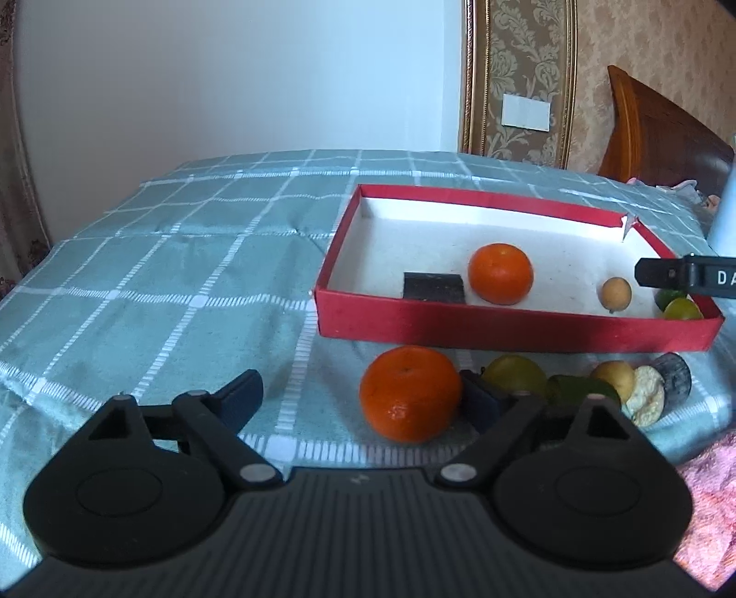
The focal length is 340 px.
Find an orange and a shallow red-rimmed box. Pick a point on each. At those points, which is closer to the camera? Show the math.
Orange: at (410, 391), depth ≈ 12.6 cm
Shallow red-rimmed box: at (392, 231), depth ≈ 31.4 cm
Depths: 12.6 < 31.4
Closer: orange
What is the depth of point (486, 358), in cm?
18.3
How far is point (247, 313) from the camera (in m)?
0.218
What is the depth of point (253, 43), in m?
0.649
